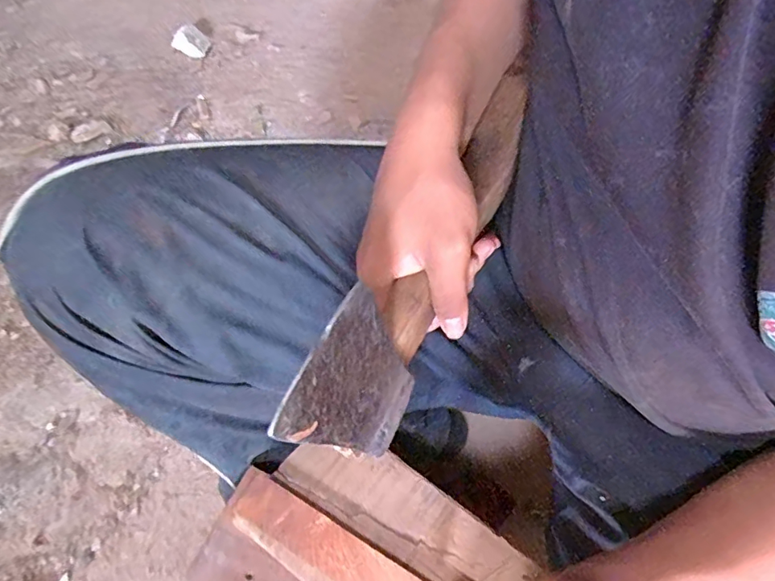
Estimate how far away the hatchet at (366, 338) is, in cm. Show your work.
Edge pixels: (524, 58), (302, 443)
True span ≈ 25.3 cm
Apparent span = sqrt((524 - 302)^2 + (443 - 58)^2) = 444 px
Focal length ≈ 500 px
Distance = focal length * true span / apparent span = 500 * 25.3 / 444 = 28.5 cm
